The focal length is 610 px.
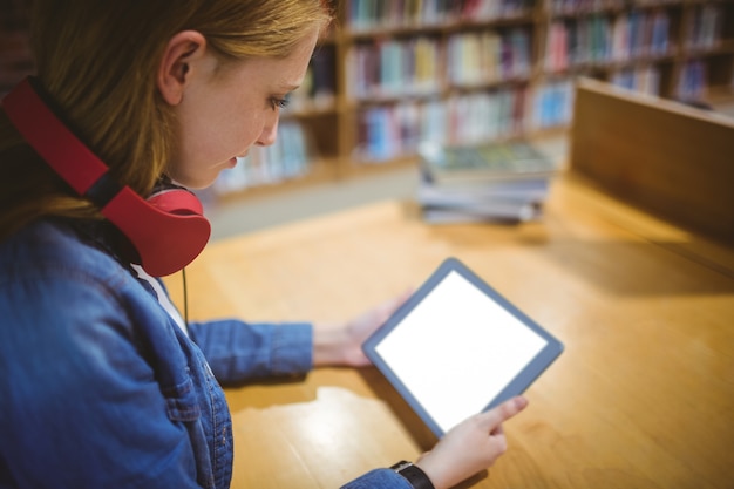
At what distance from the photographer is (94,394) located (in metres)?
0.48

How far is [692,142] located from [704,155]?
4 cm

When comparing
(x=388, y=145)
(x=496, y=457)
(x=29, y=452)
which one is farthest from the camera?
(x=388, y=145)

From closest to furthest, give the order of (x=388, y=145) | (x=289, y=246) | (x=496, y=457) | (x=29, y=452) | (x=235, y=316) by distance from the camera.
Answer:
(x=29, y=452) < (x=496, y=457) < (x=235, y=316) < (x=289, y=246) < (x=388, y=145)

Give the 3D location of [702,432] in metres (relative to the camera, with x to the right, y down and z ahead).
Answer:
(0.42, 0.23, 0.76)

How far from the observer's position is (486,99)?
3.61m

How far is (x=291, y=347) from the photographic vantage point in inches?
35.0

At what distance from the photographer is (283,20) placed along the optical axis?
22.5 inches

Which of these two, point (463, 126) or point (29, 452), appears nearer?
point (29, 452)

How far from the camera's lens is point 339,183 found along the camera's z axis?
3326 mm

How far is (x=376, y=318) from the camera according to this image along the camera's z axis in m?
0.93

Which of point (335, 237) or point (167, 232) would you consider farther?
point (335, 237)

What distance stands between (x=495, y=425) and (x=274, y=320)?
0.42m

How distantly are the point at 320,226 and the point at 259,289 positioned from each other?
0.86 feet

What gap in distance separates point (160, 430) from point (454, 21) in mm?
3174

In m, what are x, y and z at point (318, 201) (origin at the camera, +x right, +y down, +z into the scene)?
(-0.26, -0.23, 3.19)

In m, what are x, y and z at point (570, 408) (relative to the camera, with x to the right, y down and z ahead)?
(0.27, 0.22, 0.81)

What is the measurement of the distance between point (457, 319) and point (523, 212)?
0.51 meters

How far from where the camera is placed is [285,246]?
1.24 meters

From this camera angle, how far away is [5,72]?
2457 mm

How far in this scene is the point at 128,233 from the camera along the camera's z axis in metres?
0.53

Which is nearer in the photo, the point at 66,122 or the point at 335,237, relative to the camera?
the point at 66,122

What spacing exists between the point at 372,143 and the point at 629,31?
191cm
